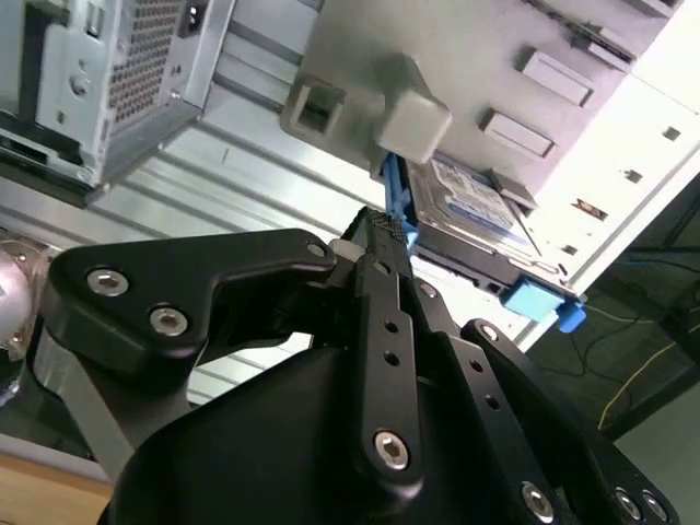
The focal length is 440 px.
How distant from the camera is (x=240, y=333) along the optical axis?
0.336ft

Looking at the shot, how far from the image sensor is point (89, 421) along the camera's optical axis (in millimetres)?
68

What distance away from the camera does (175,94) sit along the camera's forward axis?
30.3cm

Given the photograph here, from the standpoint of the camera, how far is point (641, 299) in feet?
4.466

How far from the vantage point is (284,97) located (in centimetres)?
33.8

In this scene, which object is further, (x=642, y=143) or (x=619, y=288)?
(x=619, y=288)

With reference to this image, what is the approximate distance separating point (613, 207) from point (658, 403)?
1649 mm

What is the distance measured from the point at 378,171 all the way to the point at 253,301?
23.7 cm

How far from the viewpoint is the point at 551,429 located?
0.310 ft

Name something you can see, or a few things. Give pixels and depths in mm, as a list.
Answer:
- disk (470, 201): 277 mm

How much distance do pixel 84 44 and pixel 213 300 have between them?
142 mm

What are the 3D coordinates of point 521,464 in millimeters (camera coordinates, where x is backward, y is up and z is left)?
(-71, -34, -29)

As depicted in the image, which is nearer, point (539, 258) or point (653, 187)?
point (539, 258)

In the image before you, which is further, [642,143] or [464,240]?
[642,143]

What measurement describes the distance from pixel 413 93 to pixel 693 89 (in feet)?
0.876

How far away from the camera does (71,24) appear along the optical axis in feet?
0.530

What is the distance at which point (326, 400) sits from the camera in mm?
77

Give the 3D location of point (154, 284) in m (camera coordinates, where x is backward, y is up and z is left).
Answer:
(-0.076, -0.004, 0.034)
